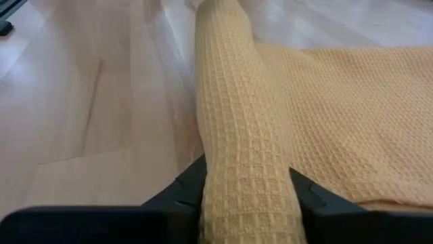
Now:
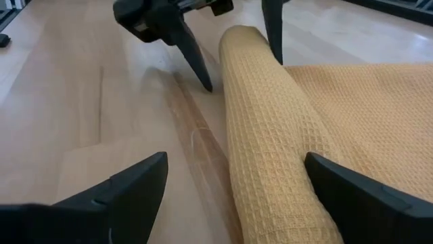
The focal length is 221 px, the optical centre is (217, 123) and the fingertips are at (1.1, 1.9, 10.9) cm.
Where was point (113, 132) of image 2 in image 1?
[101, 142]
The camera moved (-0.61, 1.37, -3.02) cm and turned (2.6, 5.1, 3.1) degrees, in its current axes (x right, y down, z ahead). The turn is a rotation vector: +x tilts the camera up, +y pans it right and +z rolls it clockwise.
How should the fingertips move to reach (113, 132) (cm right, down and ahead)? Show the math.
In image 1: (101, 142)
Lens distortion: small
Without the rotation = (101, 142) rotated by (-2.6, -5.1, -3.1) degrees = (75, 161)
Disparity in x = 75 - 113 = -38 px
Pixels from centre = 75 - 217 = -142 px
Depth = (focal length · move right - pixels from centre · move ahead) / disparity = (221 · (-0.61) - (-142) · (-3.02)) / (-38) = (-134.81 - 428.84) / (-38) = -563.65 / (-38) = 14.8 cm
Right of the camera = (x - centre x) · depth / focal length = (113 - 217) · 14.8 / 221 = -7.0 cm
Down from the camera = (y - centre y) · depth / focal length = (132 - 123) · 14.8 / 221 = 0.6 cm
From the fingertips = (right, down, depth) - fingertips = (-7.0, 0.6, 14.8) - (1.1, 1.9, 10.9) = (-8.1, -1.3, 3.9) cm
If I closed now, would that point be between the fingertips? no
